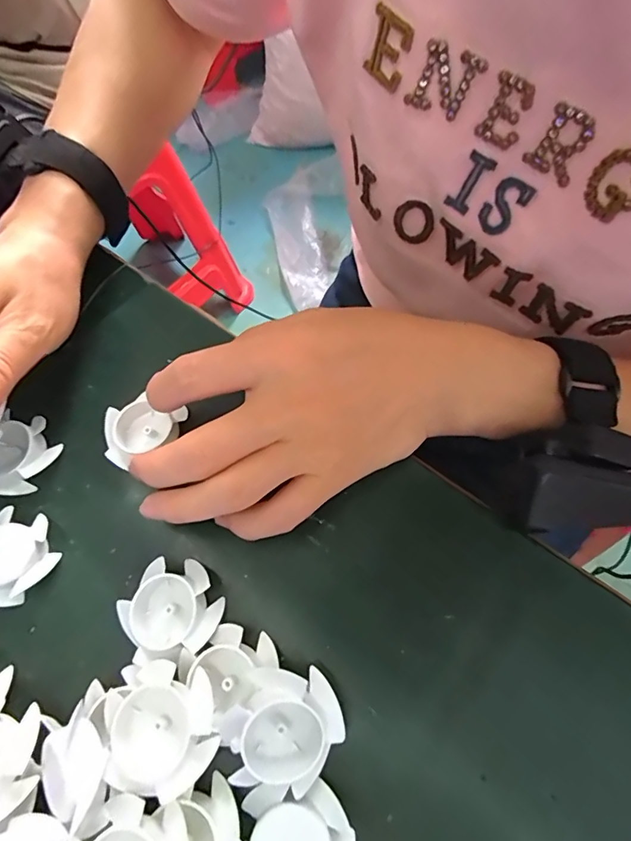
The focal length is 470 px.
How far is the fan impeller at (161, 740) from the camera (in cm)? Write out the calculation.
Edges: (161, 660), (161, 803)
Actual size ≈ 5.1 cm
Size in the image = 803 − 660 = 143 px
Distance = focal length × actual size ÷ size in the image = 470 × 5.1 ÷ 143 = 16.8 cm
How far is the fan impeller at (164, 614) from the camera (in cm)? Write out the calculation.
Edges: (205, 569), (137, 647)
Actual size ≈ 4.2 cm
Size in the image = √((205 − 137)² + (647 − 569)²) = 103 px
Distance = focal length × actual size ÷ size in the image = 470 × 4.2 ÷ 103 = 19.2 cm
